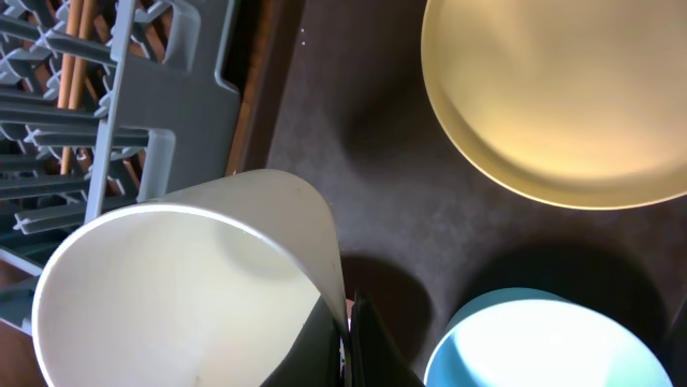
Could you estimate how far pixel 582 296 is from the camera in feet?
0.70

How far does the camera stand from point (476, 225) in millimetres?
224

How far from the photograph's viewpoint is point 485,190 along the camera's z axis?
0.723ft

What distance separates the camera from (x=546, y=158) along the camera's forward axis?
0.682ft

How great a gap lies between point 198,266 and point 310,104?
0.14 metres

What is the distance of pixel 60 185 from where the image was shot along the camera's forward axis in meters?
0.27

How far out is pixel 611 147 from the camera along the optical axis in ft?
0.65

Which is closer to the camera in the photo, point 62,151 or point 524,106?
point 524,106

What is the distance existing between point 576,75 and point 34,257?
385 millimetres

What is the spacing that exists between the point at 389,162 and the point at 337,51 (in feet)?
0.27

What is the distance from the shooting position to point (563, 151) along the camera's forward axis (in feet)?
0.67

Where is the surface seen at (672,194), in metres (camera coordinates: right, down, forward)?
(0.172, 0.001, 0.179)

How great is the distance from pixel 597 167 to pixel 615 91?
4.3 centimetres

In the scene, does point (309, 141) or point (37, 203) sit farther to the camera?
point (37, 203)

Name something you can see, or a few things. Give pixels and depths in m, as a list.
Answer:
- light blue bowl [537,344]: 0.220 m
- yellow plate [558,97]: 0.203 m
- small white cup [176,296]: 0.125 m

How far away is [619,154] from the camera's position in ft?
0.65

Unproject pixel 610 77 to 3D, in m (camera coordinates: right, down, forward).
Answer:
(0.153, -0.064, 0.195)
